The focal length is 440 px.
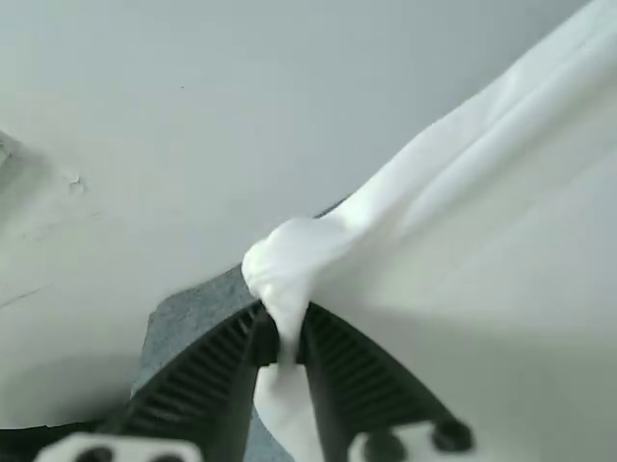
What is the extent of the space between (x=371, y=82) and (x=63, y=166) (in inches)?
10.63

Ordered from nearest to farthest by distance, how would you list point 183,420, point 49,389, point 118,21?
point 183,420, point 118,21, point 49,389

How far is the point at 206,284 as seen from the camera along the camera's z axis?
50.2 cm

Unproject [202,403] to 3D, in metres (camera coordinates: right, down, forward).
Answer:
(-0.020, 0.036, 0.090)

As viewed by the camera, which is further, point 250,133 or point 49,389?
point 49,389

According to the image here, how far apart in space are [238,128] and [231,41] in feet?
0.231

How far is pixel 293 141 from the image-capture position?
377mm

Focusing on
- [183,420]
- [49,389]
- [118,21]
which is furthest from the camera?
[49,389]

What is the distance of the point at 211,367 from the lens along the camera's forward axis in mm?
100

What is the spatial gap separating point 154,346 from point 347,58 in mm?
380

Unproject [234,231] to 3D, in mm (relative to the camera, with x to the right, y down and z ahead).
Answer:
(-67, 4, 446)

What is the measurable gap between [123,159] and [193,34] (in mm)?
128

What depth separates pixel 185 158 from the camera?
1.255ft

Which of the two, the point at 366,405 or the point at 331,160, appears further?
the point at 331,160

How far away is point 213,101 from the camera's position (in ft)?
1.141

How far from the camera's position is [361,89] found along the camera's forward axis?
348mm

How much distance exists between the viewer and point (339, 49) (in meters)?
0.327

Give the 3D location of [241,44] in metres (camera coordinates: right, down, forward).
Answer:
(-0.043, -0.133, 0.319)

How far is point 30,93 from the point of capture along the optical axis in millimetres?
333

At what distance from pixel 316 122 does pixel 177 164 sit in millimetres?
127

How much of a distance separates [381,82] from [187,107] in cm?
15.5

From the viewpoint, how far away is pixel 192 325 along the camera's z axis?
1.571ft

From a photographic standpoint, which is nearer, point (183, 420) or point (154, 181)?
point (183, 420)
